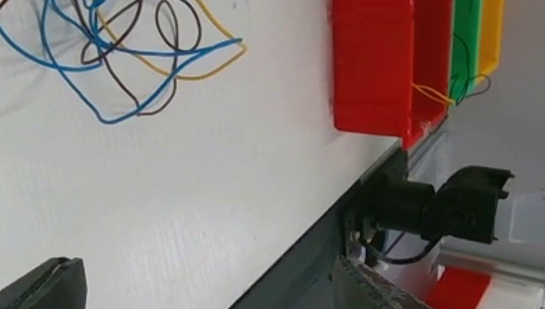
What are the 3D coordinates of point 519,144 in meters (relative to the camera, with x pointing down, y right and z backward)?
(-0.014, 0.379, -0.976)

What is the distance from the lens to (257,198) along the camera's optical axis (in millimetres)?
511

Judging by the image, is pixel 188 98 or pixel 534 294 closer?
pixel 188 98

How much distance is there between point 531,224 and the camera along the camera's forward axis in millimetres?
640

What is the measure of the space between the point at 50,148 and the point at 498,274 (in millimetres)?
909

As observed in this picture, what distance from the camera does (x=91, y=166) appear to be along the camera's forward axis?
0.34m

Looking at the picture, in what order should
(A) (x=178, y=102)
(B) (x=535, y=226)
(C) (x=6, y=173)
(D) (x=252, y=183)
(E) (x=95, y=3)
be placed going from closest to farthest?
(C) (x=6, y=173) < (E) (x=95, y=3) < (A) (x=178, y=102) < (D) (x=252, y=183) < (B) (x=535, y=226)

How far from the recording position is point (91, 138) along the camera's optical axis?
0.34 metres

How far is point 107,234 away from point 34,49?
0.12 metres

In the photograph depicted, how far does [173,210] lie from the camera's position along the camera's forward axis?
41.2 centimetres

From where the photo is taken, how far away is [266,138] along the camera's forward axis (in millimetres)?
507

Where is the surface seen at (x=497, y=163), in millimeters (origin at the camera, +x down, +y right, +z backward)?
(16, 357, -1007)

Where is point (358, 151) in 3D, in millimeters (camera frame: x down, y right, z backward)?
(-3, 93, -687)

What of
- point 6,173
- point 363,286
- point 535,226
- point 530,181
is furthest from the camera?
point 530,181

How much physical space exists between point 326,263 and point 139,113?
1.132 ft

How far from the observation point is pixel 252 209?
50.4cm

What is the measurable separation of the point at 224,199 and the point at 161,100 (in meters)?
0.11

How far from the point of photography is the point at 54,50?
1.020 ft

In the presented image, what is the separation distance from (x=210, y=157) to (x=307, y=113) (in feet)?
0.50

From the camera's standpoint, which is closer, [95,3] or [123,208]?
[95,3]

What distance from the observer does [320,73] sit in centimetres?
58.1

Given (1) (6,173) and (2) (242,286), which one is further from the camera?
(2) (242,286)

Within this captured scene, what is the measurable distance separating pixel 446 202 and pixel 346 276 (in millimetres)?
572
